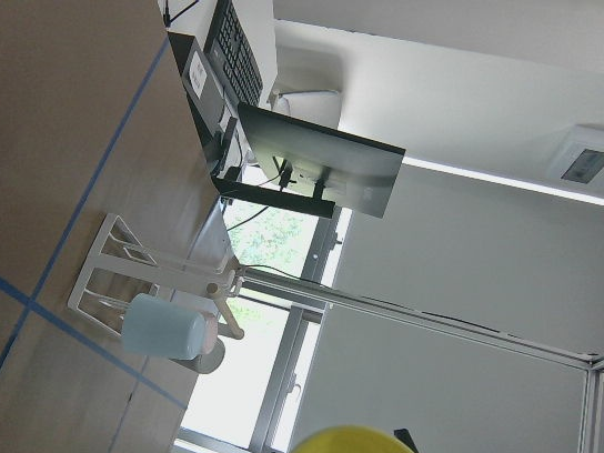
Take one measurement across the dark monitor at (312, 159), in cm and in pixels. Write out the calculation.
Physical span ~ 31.1 cm
Endpoints: (249, 142), (393, 183)
Span in pixels = sqrt((393 - 249)**2 + (183 - 142)**2) = 150 px
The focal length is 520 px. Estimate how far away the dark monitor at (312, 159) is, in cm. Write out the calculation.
Depth = focal length * physical span / span in pixels = 520 * 31.1 / 150 = 107.8 cm
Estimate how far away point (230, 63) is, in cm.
119.8
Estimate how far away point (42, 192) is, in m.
0.530
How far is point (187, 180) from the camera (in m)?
0.903
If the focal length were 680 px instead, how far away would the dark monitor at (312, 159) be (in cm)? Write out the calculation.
Depth = focal length * physical span / span in pixels = 680 * 31.1 / 150 = 141.0 cm
